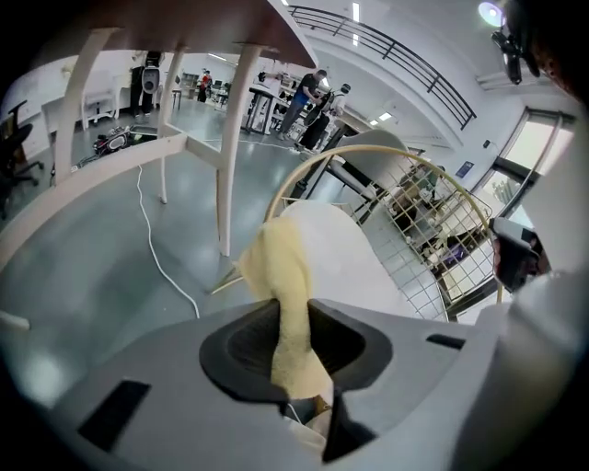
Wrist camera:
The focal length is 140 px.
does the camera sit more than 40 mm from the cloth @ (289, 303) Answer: Yes
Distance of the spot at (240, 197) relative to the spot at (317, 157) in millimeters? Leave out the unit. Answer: 753
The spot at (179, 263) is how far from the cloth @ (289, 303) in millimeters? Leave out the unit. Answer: 600
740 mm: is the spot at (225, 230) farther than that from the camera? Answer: No
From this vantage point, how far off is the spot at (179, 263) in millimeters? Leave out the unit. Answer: 468
